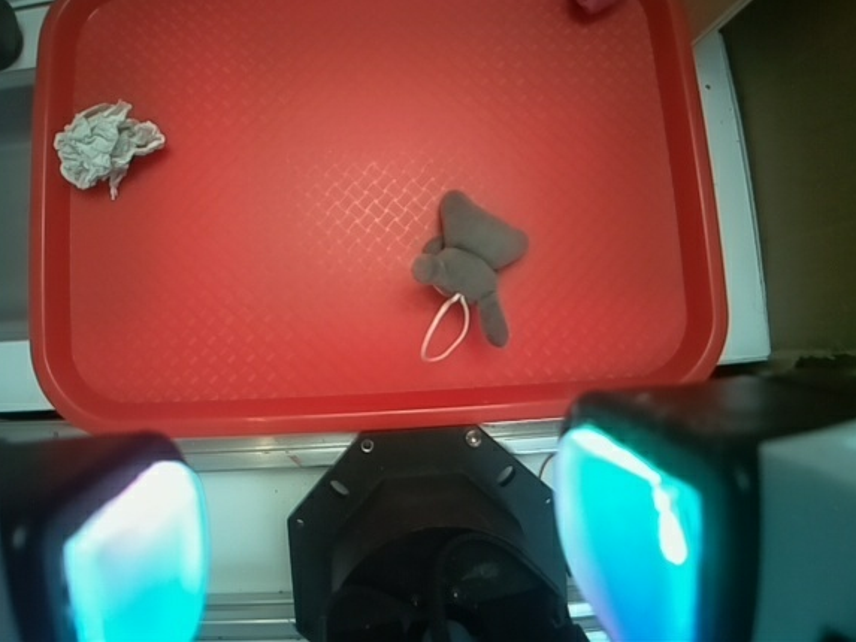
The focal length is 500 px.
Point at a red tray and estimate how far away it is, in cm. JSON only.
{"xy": [366, 375], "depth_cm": 29.5}
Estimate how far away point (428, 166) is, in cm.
30.7
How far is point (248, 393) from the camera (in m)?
0.294
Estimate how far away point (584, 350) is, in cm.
29.9
